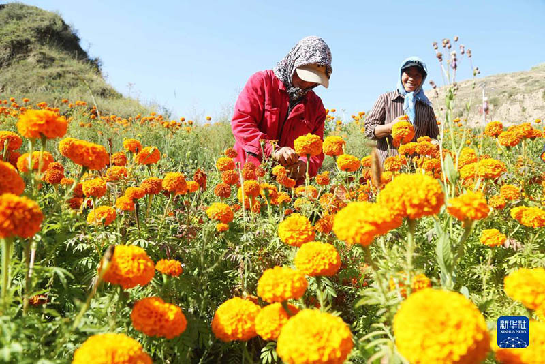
- How far into the scene is the blue neck scarf at pixel (415,93), counting from the camera?
- 2.59m
- How far into the scene is the woman in red jacket at pixel (284,108), counting from the camera?
- 2.44m
- How far into the scene is the woman in striped shirt at pixel (402,107), counting from the camera?
- 2.61m
- How far into the scene is the spot at pixel (279,105), counting from the camera?
- 2.43m
- How far into the scene is the striped shirt at pixel (391,113), counting from the camera?
- 2.63m
- How far into the scene is the spot at pixel (404,198), counting from the camera?
- 0.95m
- depth of the spot at pixel (407,87)
- 2.62m
